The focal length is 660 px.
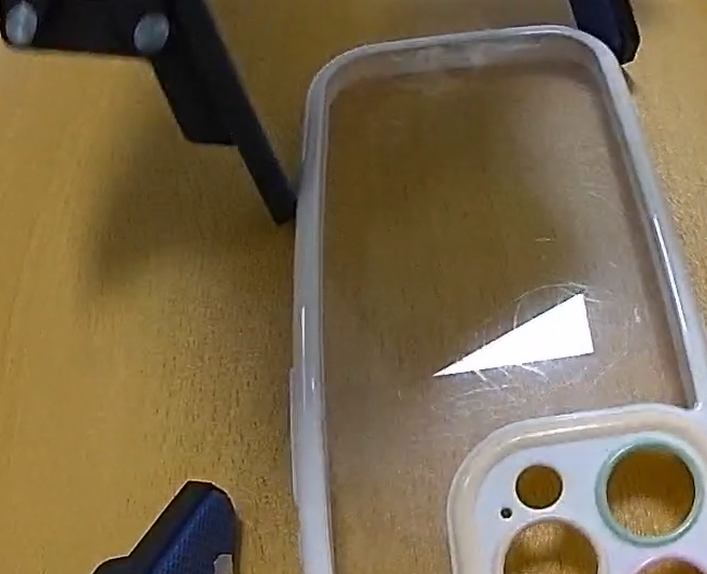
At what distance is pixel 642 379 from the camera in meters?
0.108

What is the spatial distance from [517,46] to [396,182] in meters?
0.048

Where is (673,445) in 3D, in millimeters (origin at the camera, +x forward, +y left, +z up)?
(95, -51, -26)

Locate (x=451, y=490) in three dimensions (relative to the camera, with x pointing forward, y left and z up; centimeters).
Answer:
(10.4, -1.5, -3.3)

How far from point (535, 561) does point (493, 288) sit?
52 mm

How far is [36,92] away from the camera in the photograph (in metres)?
0.194

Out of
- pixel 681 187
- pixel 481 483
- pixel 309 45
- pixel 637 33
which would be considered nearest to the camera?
pixel 481 483

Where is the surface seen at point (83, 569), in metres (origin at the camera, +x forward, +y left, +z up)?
(0.115, 0.056, -0.053)

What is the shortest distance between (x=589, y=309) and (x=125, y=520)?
0.321 ft

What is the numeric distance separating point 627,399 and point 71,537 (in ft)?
0.365

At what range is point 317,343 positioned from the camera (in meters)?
0.126

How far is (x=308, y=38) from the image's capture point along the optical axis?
0.560 ft

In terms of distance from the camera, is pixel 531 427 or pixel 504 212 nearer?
pixel 531 427

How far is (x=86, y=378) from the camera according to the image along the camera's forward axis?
135 mm

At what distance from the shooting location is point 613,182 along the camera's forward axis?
12.9 centimetres

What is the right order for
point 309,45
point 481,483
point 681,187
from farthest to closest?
point 309,45, point 681,187, point 481,483

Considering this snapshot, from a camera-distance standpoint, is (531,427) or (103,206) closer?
(531,427)

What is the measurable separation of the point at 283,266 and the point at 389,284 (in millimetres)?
23

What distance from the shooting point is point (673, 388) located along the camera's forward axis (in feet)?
0.346

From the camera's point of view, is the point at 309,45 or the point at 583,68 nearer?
the point at 583,68

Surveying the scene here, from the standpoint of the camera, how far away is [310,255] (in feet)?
0.445

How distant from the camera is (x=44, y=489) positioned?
125mm

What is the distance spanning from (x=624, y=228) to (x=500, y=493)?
59mm
